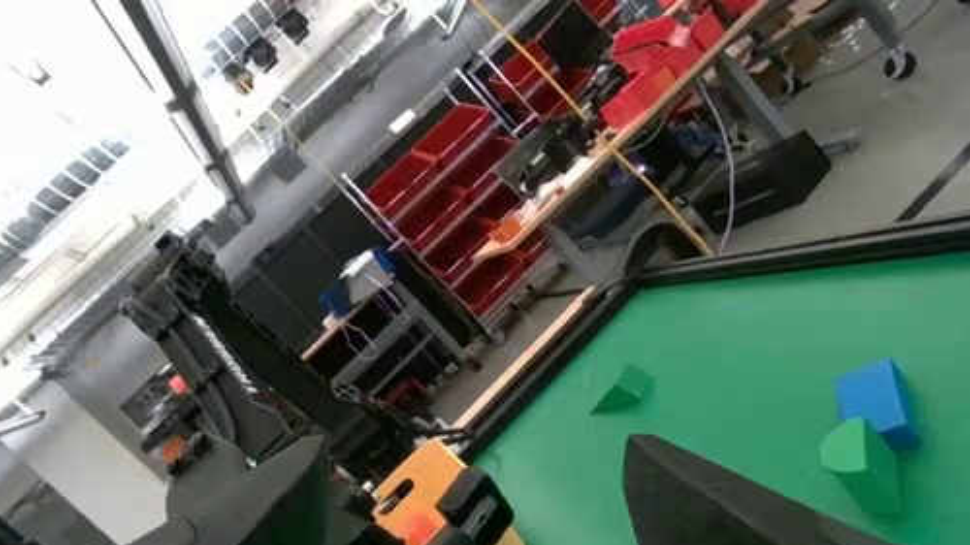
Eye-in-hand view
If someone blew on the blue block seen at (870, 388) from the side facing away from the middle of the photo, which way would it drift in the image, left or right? left
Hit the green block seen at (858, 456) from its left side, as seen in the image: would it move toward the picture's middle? no
